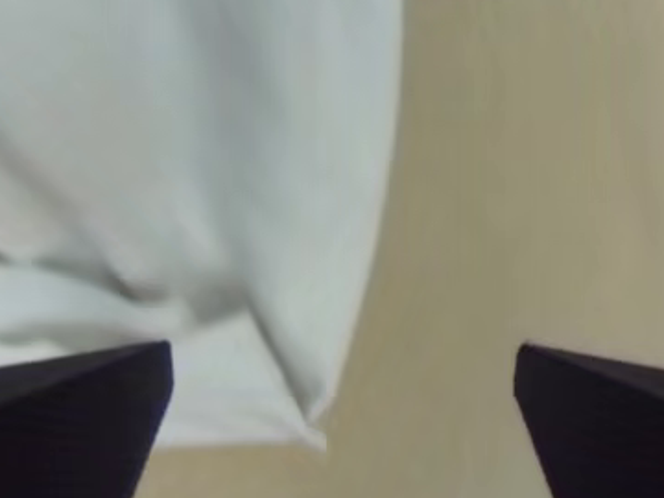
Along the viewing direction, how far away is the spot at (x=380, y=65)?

~19.4cm

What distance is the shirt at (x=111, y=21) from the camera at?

~15.2cm

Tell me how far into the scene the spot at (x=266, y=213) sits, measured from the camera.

~18.9cm

